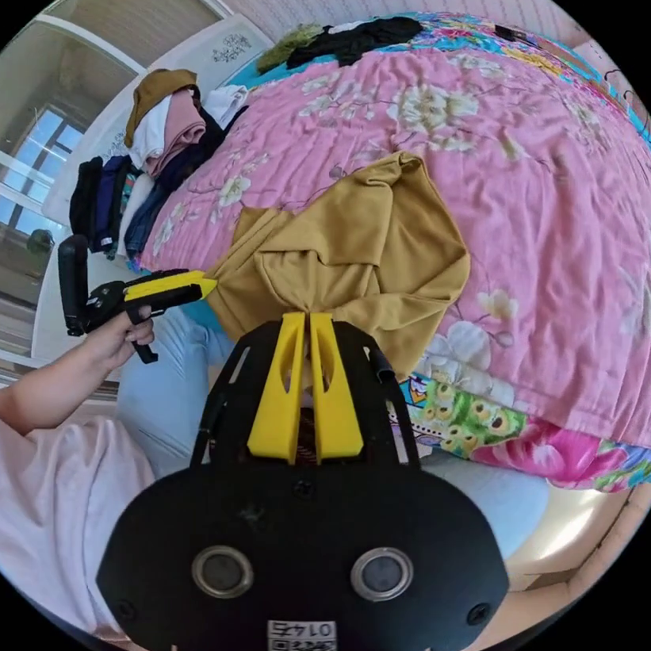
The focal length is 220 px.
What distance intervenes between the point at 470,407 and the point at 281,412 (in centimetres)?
21.9

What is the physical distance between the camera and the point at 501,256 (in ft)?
0.60

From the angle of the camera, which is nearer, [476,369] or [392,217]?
[476,369]

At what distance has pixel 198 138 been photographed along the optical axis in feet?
1.41

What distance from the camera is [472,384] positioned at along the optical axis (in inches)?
7.67

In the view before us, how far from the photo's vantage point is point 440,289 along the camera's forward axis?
0.19 meters

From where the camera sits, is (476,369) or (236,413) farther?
(476,369)

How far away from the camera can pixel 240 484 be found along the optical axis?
4.5 cm

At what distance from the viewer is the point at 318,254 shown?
8.69 inches

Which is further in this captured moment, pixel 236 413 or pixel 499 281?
pixel 499 281

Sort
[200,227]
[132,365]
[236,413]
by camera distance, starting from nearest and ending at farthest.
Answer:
[236,413]
[132,365]
[200,227]

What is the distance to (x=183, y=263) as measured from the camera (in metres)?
0.44

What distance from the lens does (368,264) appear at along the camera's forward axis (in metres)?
0.21

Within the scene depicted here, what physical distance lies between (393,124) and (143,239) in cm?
84.9

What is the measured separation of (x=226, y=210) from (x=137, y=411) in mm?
435

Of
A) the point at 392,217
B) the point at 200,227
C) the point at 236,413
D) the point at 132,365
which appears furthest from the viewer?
the point at 200,227

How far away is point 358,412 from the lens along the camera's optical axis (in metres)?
0.07

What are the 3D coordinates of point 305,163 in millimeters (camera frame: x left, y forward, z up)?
(31, 339, 294)

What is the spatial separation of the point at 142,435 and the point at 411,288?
1.508 ft

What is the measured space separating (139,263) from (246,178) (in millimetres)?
623

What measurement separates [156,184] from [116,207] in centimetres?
16.6

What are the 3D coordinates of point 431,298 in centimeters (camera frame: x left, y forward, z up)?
(-9.7, 19.0, 2.4)

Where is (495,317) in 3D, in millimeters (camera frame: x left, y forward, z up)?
(-165, 180, 6)
